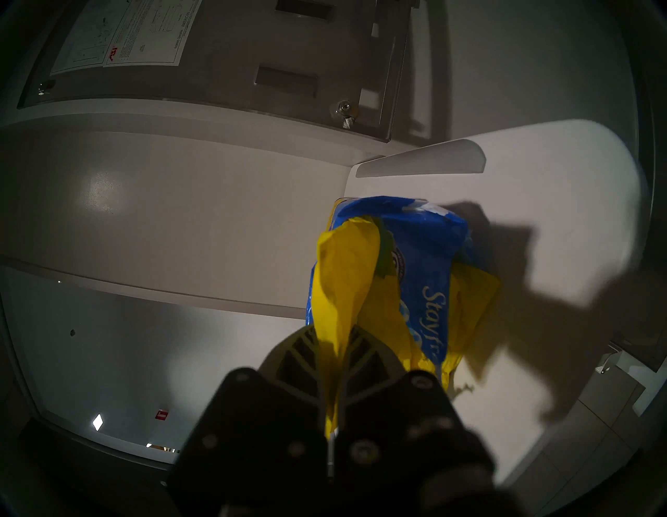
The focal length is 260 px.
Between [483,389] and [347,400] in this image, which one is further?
[483,389]

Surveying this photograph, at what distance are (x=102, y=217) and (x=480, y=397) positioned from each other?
0.914m

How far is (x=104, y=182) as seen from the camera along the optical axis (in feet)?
1.971

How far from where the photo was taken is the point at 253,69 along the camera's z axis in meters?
0.311

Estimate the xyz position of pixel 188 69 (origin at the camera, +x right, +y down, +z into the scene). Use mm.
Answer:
(-198, -261, 296)

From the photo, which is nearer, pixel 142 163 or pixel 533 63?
pixel 533 63

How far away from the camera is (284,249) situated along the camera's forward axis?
721 millimetres

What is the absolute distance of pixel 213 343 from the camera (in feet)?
7.674

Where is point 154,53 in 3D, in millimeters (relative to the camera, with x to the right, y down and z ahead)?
(-255, -294, 282)

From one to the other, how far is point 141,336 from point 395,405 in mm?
2908

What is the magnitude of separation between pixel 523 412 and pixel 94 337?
3154 mm

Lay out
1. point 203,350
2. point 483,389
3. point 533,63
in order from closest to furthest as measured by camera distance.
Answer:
1. point 483,389
2. point 533,63
3. point 203,350

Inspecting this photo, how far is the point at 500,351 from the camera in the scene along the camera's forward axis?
0.464 feet

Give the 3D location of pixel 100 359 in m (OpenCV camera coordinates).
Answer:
(-2.322, 0.999, 2.095)

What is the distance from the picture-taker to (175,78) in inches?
11.63

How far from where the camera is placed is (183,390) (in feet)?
7.993

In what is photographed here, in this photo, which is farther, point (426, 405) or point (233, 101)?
point (233, 101)

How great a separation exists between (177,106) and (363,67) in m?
0.269

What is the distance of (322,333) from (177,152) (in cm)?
72.1

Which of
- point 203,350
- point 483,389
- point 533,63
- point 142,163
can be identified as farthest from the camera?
point 203,350

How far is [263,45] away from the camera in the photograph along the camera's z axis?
307mm

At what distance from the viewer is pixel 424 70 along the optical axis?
39.4 cm

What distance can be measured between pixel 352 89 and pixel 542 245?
12.83 inches
